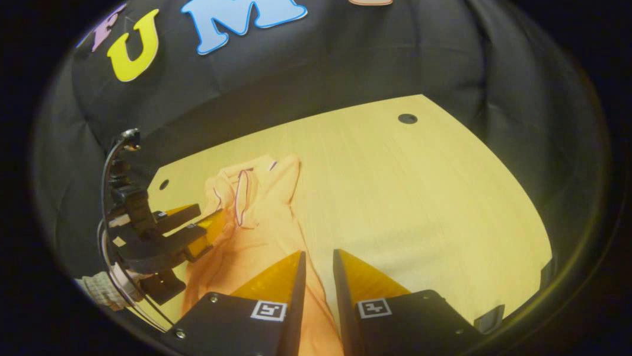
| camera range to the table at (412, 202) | 30 cm |
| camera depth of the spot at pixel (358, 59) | 48 cm |
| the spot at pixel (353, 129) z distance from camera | 51 cm |
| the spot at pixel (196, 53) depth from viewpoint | 38 cm |
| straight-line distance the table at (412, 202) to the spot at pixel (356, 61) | 50 cm |
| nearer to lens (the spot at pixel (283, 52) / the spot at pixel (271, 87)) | the spot at pixel (283, 52) |
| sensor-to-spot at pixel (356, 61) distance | 48 cm |
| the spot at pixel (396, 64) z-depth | 49 cm |
